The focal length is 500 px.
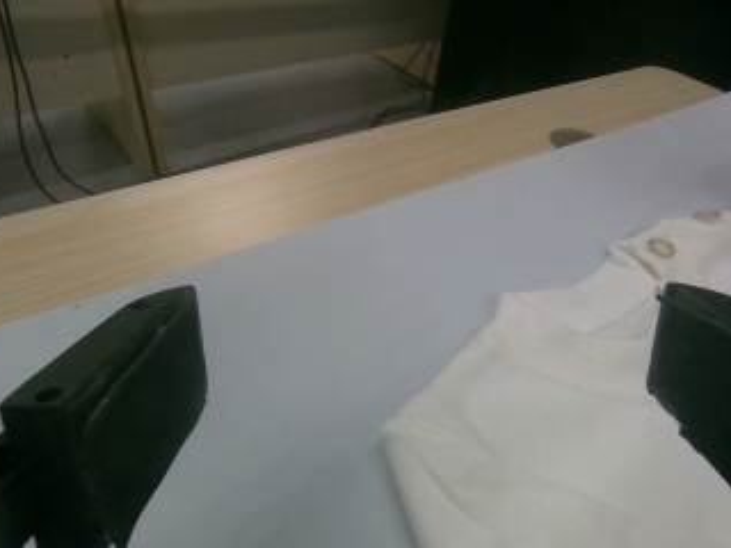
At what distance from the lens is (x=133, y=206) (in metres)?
0.270

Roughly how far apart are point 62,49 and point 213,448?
118.5cm

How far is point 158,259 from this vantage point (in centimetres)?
24.2

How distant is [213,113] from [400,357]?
5.249 ft

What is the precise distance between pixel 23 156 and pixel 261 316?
4.870ft

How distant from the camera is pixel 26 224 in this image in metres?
0.251

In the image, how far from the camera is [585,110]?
0.423m

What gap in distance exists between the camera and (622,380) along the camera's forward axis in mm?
184

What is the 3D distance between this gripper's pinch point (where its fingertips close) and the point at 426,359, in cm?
7.5

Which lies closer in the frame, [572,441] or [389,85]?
[572,441]

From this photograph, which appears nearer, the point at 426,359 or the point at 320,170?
the point at 426,359

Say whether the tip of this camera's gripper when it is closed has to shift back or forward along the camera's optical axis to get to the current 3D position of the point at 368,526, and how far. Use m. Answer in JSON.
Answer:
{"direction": "forward", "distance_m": 0.028}

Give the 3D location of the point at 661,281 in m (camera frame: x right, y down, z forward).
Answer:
(0.138, 0.004, 0.226)

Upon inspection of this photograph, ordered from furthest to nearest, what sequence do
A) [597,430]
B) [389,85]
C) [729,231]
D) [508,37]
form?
1. [389,85]
2. [508,37]
3. [729,231]
4. [597,430]

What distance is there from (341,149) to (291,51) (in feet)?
3.881

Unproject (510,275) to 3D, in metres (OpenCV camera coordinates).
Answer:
(0.065, 0.001, 0.222)

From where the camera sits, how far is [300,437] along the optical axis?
0.160 m

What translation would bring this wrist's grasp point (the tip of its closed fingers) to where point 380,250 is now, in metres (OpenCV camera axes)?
(-0.006, -0.019, 0.117)

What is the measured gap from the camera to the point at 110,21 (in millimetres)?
1075

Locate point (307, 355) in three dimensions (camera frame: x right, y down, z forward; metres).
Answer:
(-0.021, 0.030, 0.183)

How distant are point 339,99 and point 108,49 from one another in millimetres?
843

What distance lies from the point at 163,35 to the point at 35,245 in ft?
3.659

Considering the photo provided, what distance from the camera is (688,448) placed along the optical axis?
0.544 ft

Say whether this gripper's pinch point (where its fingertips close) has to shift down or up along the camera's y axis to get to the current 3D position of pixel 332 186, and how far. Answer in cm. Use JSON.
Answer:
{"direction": "up", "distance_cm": 6.1}

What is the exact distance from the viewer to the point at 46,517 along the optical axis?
0.202 ft

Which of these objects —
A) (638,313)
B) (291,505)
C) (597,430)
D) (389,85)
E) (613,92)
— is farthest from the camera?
(389,85)

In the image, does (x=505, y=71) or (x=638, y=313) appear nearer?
(x=638, y=313)
